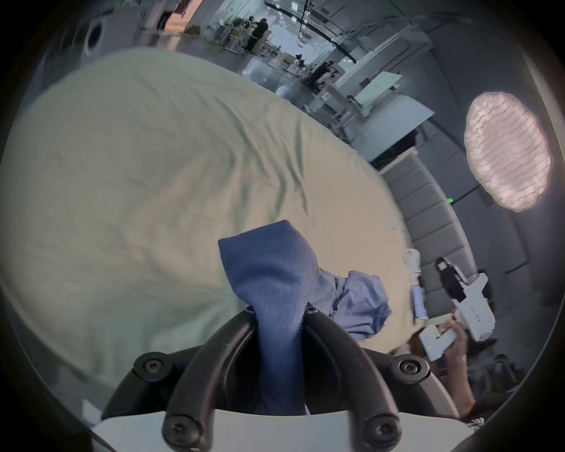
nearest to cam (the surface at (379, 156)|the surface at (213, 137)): the surface at (213, 137)
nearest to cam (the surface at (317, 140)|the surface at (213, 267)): the surface at (213, 267)
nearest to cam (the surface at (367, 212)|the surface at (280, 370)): the surface at (280, 370)
